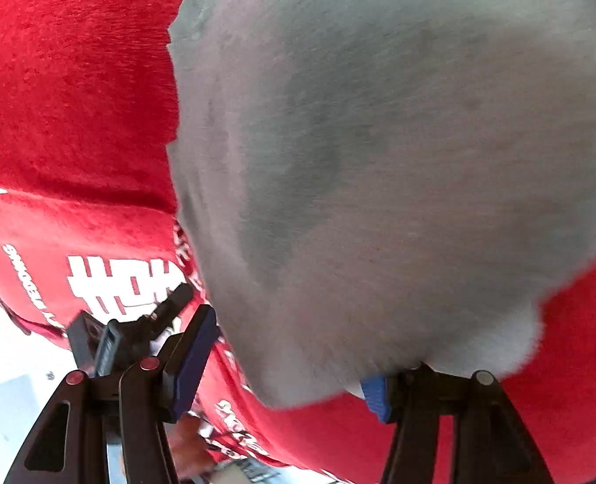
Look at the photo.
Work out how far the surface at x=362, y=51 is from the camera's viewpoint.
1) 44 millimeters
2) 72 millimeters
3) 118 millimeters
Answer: 2
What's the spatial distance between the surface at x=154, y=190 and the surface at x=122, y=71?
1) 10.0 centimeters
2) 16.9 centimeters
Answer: 2
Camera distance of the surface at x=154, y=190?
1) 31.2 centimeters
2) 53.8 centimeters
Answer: 1
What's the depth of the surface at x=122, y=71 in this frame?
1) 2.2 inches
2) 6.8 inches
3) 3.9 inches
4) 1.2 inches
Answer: 2
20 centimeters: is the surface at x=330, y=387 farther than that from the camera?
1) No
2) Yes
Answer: 1
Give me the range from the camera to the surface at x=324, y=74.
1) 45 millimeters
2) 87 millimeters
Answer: 2
